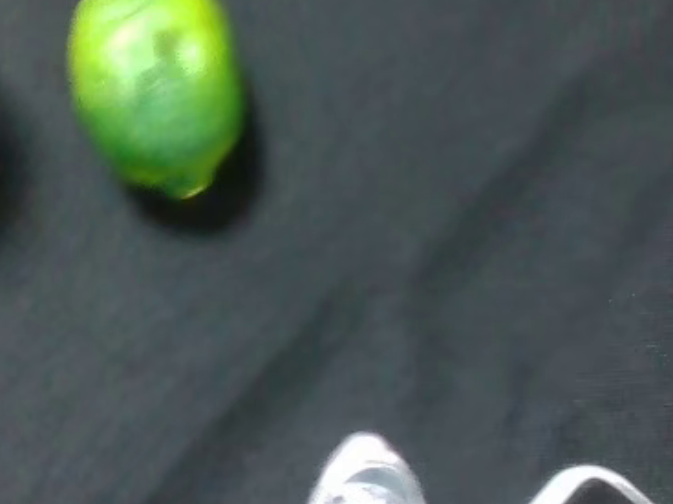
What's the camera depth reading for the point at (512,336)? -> 43.9 centimetres.
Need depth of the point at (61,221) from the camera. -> 44.4 centimetres.
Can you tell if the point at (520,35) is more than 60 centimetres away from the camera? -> No.
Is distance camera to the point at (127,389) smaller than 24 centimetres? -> No.
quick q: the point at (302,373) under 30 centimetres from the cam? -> No.
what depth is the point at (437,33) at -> 45.4 centimetres.
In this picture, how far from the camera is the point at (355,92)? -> 45.1 centimetres.
